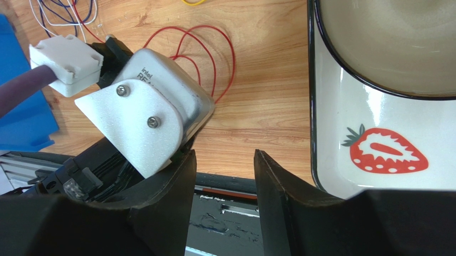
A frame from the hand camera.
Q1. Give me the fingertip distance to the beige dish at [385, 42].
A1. 13.8 cm.

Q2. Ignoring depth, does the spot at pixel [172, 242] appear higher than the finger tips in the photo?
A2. No.

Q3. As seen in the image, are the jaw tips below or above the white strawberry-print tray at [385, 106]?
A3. Below.

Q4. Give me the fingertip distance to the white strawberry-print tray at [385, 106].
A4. 14.7 cm.

